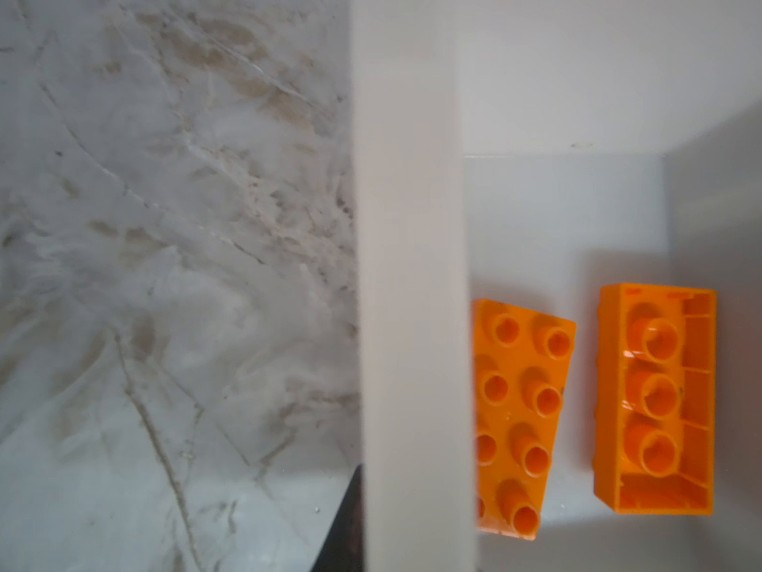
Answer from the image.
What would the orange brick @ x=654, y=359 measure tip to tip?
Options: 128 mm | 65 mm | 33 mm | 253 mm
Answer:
65 mm
